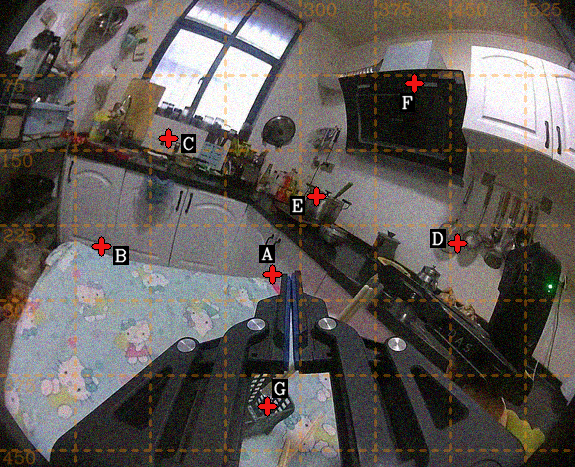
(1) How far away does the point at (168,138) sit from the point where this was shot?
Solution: around 148.1 cm
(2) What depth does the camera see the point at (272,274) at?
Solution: around 108.7 cm
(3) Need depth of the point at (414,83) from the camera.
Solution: around 82.5 cm
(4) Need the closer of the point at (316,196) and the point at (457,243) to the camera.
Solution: the point at (457,243)
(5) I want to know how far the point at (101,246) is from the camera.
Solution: around 104.7 cm
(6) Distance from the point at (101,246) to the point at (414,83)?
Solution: around 205.9 cm
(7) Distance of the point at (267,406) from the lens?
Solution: around 25.9 cm
